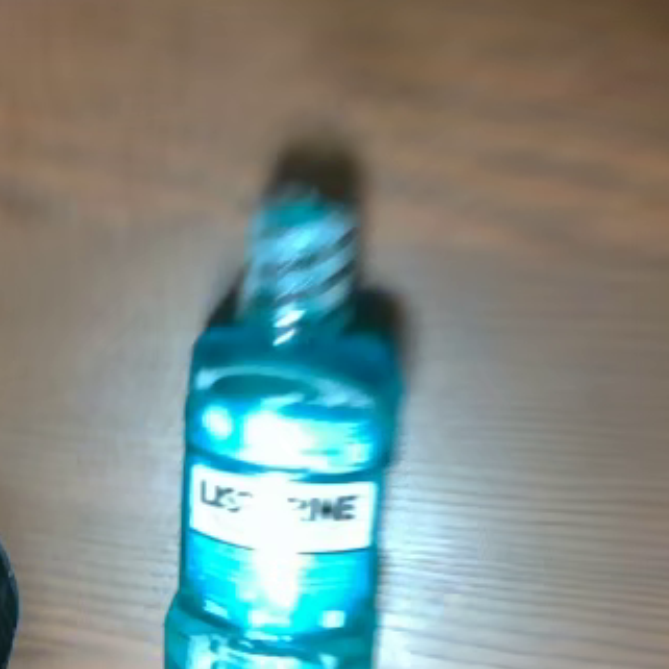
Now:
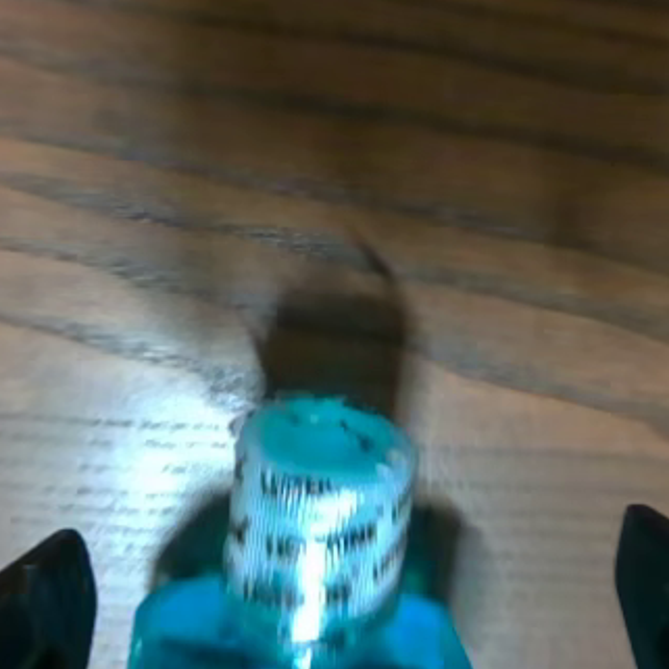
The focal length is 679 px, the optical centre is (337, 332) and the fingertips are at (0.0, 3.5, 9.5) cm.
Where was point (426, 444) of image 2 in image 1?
[376, 245]
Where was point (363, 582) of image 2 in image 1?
[316, 289]
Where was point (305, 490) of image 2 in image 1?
[281, 233]
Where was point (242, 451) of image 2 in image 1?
[253, 218]
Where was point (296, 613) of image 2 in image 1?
[277, 310]
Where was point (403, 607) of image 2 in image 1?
[356, 342]
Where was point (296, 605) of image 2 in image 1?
[276, 305]
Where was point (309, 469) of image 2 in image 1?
[285, 220]
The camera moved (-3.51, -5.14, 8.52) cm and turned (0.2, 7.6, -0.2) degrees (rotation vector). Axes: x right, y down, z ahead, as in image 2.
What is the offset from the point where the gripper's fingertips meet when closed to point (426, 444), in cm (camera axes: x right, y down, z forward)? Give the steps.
Same point in image 1: (376, 245)
Lens distortion: small
Without the rotation = (376, 245) rotated by (-0.2, -7.6, 0.2) degrees = (286, 247)
Parallax in y = 247 − 444 = -197 px
Pixels from centre = 247 − 332 = -85 px
Depth = (focal length × move down − pixels from centre × move ahead) ÷ parallax = (679 × (-5.14) − (-85) × 8.52) ÷ (-197) = (-3490.06 − (-724.2)) ÷ (-197) = -2765.86 ÷ (-197) = 14.0 cm
Right of the camera = (x − centre x) × depth ÷ focal length = (426 − 337) × 14.0 ÷ 679 = 1.8 cm
Down from the camera = (y − centre y) × depth ÷ focal length = (444 − 332) × 14.0 ÷ 679 = 2.3 cm
Offset = (right, down, depth) − fingertips = (1.8, 2.3, 14.0) − (0.0, 3.5, 9.5) = (1.8, -1.2, 4.5) cm
Between the fingers? no
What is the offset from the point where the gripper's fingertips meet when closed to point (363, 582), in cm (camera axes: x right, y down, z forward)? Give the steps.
Same point in image 1: (316, 289)
Lens distortion: small
Without the rotation = (316, 289) rotated by (-0.2, -7.6, 0.2) degrees = (225, 291)
Parallax in y = 291 − 582 = -291 px
Pixels from centre = 291 − 332 = -41 px
Depth = (focal length × move down − pixels from centre × move ahead) ÷ parallax = (679 × (-5.14) − (-41) × 8.52) ÷ (-291) = (-3490.06 − (-349.32)) ÷ (-291) = -3140.74 ÷ (-291) = 10.8 cm
Right of the camera = (x − centre x) × depth ÷ focal length = (363 − 337) × 10.8 ÷ 679 = 0.4 cm
Down from the camera = (y − centre y) × depth ÷ focal length = (582 − 332) × 10.8 ÷ 679 = 4.0 cm
Offset = (right, down, depth) − fingertips = (0.4, 4.0, 10.8) − (0.0, 3.5, 9.5) = (0.4, 0.5, 1.3) cm
Between the fingers? maybe
